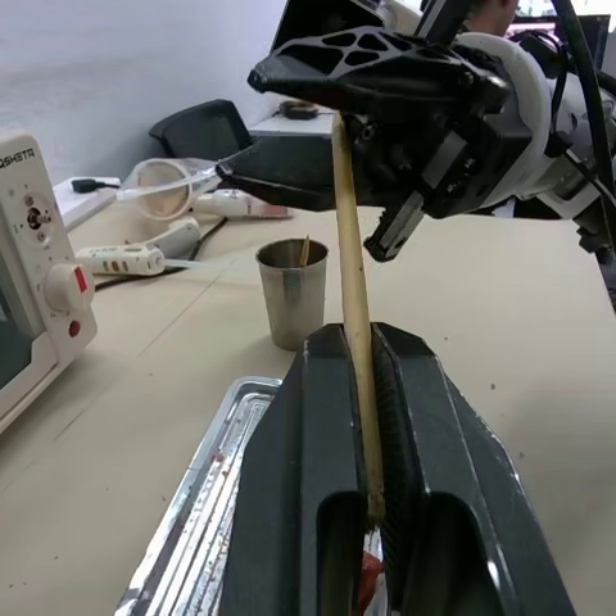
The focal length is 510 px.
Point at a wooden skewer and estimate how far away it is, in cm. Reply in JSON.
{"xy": [353, 282], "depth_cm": 10.0}
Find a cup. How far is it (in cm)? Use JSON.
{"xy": [293, 288], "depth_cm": 41.3}
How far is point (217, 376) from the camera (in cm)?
42.0
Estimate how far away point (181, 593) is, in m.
0.26
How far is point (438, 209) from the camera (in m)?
0.19
